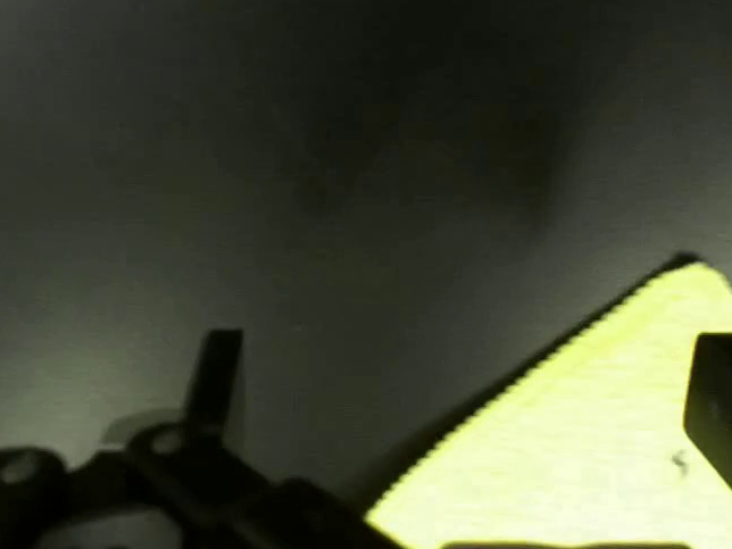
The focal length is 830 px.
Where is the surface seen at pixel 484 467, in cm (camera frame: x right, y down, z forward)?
(3.1, 5.0, 22.1)

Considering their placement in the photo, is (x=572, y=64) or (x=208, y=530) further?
(x=572, y=64)

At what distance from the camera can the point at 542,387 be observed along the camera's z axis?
0.699 feet

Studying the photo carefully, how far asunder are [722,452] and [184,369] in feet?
0.41

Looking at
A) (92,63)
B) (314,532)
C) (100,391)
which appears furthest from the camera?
(100,391)

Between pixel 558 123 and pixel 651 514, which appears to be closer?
pixel 558 123

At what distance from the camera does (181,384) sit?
0.21m

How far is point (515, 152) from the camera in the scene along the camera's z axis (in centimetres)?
19.3

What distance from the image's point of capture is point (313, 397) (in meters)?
0.22

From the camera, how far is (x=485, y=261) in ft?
0.67

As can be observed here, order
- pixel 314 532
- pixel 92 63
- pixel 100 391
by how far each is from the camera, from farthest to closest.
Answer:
1. pixel 100 391
2. pixel 92 63
3. pixel 314 532

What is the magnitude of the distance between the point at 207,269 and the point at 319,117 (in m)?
0.05

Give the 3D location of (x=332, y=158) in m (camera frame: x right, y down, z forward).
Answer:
(-0.008, -0.027, 0.192)

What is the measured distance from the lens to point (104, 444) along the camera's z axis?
0.22 m

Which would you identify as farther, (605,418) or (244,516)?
(605,418)

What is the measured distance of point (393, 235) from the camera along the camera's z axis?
0.20 m

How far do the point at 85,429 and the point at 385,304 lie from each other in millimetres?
86

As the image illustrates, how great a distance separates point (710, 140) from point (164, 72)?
0.408ft

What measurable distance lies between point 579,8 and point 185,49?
0.09 metres

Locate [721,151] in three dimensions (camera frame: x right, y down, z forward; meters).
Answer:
(0.080, -0.028, 0.194)

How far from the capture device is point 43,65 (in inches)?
7.16

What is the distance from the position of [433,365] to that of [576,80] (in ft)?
0.25

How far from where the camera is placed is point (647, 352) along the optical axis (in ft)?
0.69
